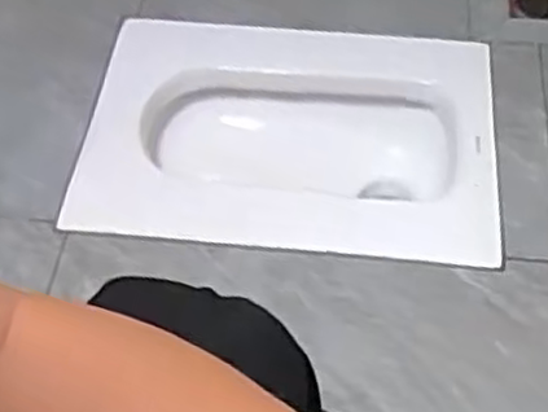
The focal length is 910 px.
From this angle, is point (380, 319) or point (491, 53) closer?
point (380, 319)

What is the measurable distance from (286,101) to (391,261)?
13.89 inches

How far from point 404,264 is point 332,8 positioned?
1.520 ft

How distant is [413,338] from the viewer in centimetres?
100.5

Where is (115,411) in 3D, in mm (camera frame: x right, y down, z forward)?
(-58, 76, 337)

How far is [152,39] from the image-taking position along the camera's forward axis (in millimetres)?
1336

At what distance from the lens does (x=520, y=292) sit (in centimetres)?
105.7

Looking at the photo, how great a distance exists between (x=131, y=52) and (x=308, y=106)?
26.6 cm

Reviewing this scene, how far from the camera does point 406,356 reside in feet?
3.299

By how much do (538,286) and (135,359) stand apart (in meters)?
0.797

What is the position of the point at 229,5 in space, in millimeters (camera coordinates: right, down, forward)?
(-65, -299, 1378)

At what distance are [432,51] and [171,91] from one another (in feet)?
1.258

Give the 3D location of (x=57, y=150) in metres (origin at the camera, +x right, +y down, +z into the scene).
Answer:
(-0.292, -0.074, 1.251)

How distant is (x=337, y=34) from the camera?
1347 mm

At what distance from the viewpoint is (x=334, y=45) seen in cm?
134.1

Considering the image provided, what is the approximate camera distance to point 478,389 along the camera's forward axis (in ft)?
3.200

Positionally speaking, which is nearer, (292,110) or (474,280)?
(474,280)

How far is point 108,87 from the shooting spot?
1290 millimetres

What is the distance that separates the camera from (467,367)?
98.5 centimetres

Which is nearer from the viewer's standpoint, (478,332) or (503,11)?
(478,332)

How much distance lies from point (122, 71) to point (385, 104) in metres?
0.378
